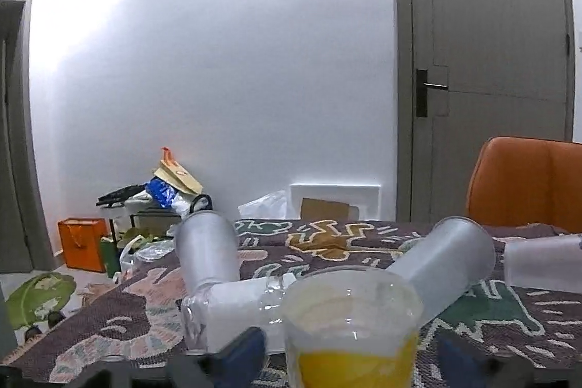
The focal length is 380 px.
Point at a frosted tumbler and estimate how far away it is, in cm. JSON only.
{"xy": [455, 254], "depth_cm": 36.4}
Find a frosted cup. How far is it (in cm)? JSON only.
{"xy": [350, 322], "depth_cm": 14.6}
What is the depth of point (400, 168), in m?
1.756
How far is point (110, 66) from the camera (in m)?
1.760
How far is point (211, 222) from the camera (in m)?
0.426
